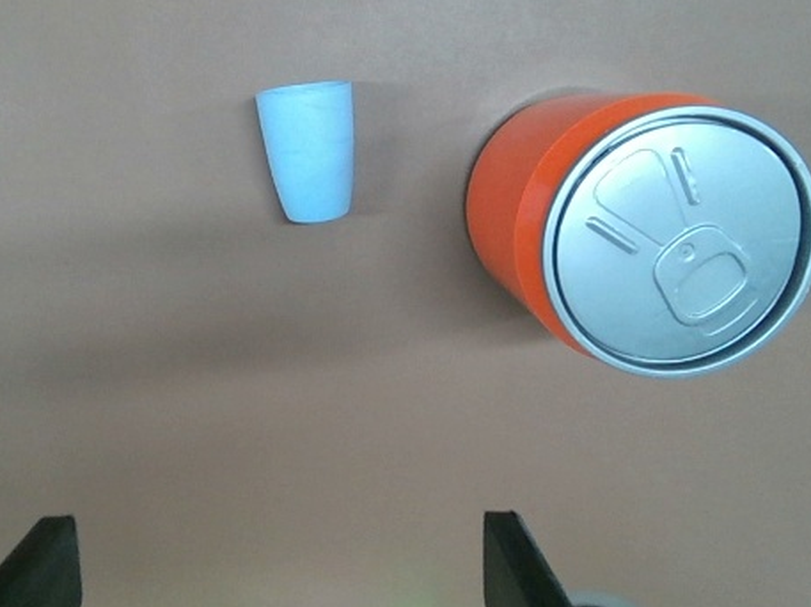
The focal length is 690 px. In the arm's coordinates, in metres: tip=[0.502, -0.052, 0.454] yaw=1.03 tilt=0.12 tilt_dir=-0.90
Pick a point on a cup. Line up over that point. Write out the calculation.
Cup: at (306, 118)
Spot straight below the gripper: (331, 223)
Gap right in the picture ≈ -0.016 m
Gap up in the picture ≈ 0.092 m
Picture right, in the arm's axes = (cos(yaw), sin(yaw)) = (cos(1.03), sin(1.03)) = (0.515, 0.857)
Picture up, in the arm's axes = (-sin(yaw), cos(yaw)) = (-0.857, 0.515)
Move = gap right * picture right + gap up * picture up = -0.016 * (0.515, 0.857) + 0.092 * (-0.857, 0.515) = (-0.087, 0.034) m
New position = tip + move = (0.502, -0.052) + (-0.087, 0.034) = (0.415, -0.018) m
Length of the move = sqrt((-0.087)^2 + 0.034^2) = 0.093 m
Lined up before moving (within 0.02 m)? 0.093 >= 0.02, so no
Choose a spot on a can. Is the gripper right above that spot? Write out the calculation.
Can: at (652, 220)
Spot straight below the gripper: (331, 223)
Gap right in the picture ≈ 0.194 m
Gap up in the picture ≈ 0.031 m
Picture right, in the arm's axes = (cos(yaw), sin(yaw)) = (cos(1.03), sin(1.03)) = (0.515, 0.857)
Picture up, in the arm's axes = (-sin(yaw), cos(yaw)) = (-0.857, 0.515)
Move = gap right * picture right + gap up * picture up = 0.194 * (0.515, 0.857) + 0.031 * (-0.857, 0.515) = (0.073, 0.182) m
New position = tip + move = (0.502, -0.052) + (0.073, 0.182) = (0.575, 0.130) m
Length of the move = sqrt(0.073^2 + 0.182^2) = 0.196 m
Lined up (within 0.02 m)? 0.196 >= 0.02, so no
